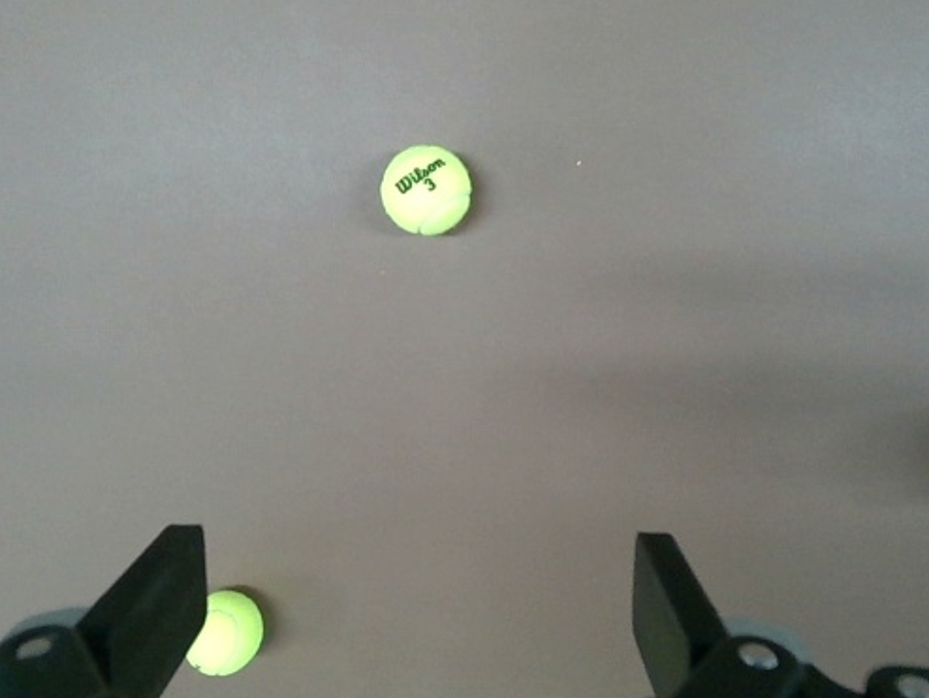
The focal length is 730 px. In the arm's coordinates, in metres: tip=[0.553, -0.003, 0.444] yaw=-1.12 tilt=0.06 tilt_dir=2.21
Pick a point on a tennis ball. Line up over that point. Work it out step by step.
Tennis ball: at (425, 185)
Spot straight below the gripper: (486, 318)
Gap right in the image ≈ -0.039 m
Gap up in the image ≈ 0.108 m
Image right, in the arm's axes = (cos(yaw), sin(yaw)) = (cos(-1.12), sin(-1.12)) = (0.436, -0.900)
Image up, in the arm's axes = (-sin(yaw), cos(yaw)) = (0.900, 0.436)
Move = gap right * image right + gap up * image up = -0.039 * (0.436, -0.900) + 0.108 * (0.900, 0.436) = (0.080, 0.082) m
Goal = tip + move = (0.553, -0.003) + (0.080, 0.082) = (0.633, 0.079) m
Distance to move = sqrt(0.080^2 + 0.082^2) = 0.115 m
Lined up to begin with (within 0.02 m)? 0.115 >= 0.02, so no
